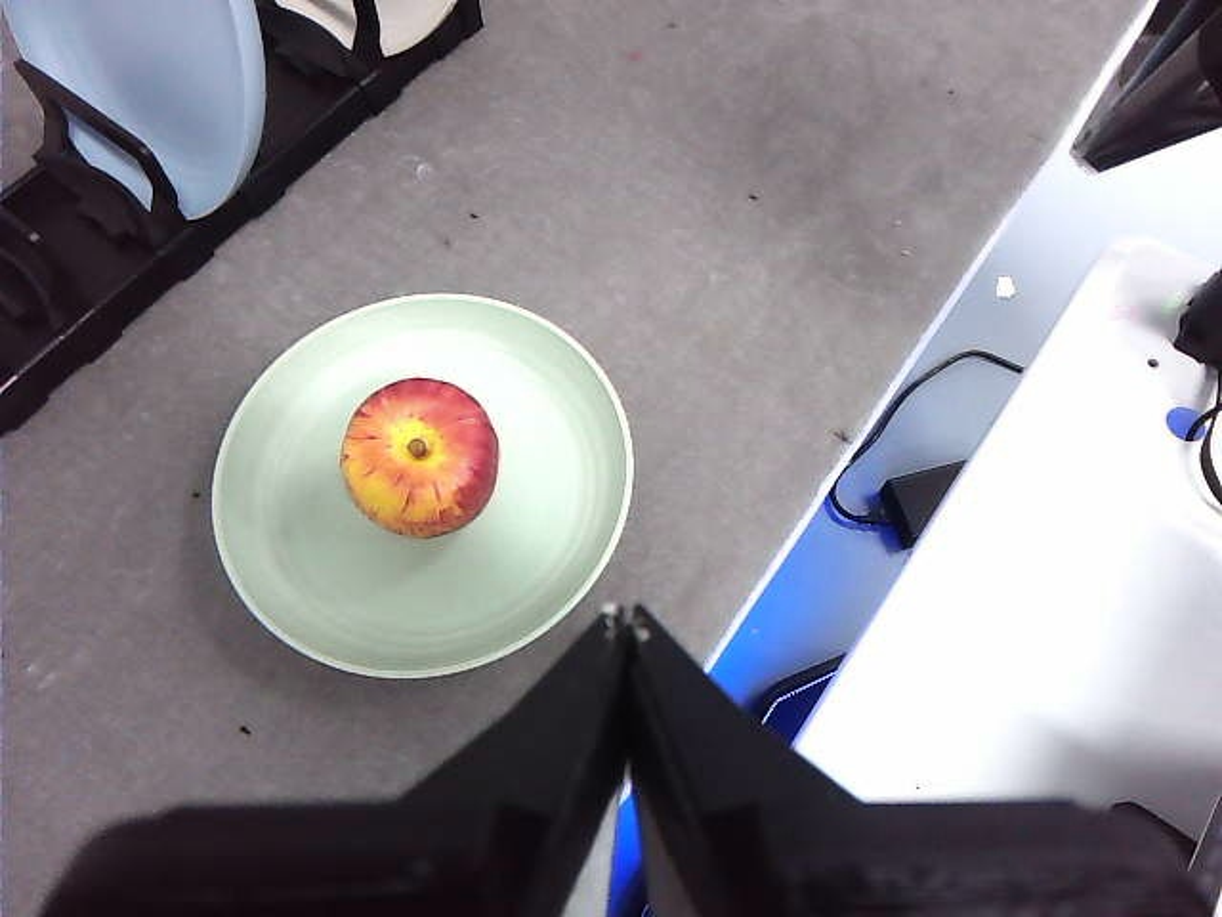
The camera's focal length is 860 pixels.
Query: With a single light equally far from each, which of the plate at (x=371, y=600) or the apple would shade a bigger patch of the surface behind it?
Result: the plate
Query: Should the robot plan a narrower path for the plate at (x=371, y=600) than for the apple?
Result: no
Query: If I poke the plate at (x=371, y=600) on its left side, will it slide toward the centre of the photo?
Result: yes
